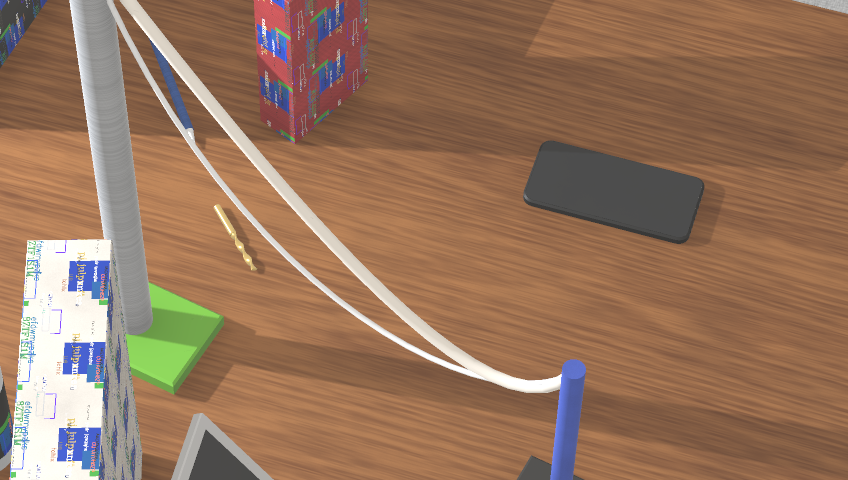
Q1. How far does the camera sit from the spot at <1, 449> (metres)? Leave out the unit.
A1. 1.93

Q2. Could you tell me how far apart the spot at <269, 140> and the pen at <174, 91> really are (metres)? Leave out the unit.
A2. 0.09

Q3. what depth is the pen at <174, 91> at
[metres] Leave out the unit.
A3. 2.16

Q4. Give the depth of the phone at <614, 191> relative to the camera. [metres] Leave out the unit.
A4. 2.11

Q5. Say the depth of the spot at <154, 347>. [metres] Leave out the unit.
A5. 2.00

